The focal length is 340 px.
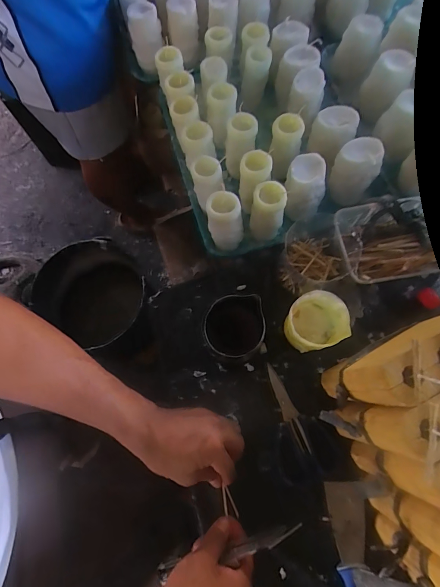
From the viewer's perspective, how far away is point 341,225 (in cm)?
51.5

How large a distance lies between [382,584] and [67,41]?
95.2 centimetres

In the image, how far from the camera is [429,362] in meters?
0.30

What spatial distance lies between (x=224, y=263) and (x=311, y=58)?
415 mm

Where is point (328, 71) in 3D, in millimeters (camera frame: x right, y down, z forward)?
(219, -448, 684)

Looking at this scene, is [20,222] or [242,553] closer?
[242,553]

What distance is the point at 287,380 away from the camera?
50.6cm

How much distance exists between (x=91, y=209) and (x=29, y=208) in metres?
0.30

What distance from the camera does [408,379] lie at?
12.07 inches

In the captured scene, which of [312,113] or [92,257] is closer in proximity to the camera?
[312,113]

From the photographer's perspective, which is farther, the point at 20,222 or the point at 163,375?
the point at 20,222

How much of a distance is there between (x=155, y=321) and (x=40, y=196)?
1371 mm

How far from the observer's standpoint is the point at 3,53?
2.122ft

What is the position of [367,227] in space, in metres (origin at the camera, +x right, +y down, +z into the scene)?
(0.223, -0.100, 0.509)

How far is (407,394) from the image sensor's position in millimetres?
294

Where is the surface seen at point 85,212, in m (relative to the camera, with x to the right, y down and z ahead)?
(-0.609, -0.365, 1.527)

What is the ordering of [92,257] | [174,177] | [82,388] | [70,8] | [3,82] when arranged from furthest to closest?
[174,177] > [92,257] > [3,82] > [70,8] > [82,388]

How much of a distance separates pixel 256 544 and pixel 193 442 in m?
0.13

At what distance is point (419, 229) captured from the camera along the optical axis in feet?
1.58

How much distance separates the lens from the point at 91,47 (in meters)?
0.68

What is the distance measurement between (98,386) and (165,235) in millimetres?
975

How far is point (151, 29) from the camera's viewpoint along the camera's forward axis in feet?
2.18

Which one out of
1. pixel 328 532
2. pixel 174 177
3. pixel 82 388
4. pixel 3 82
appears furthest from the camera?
pixel 174 177
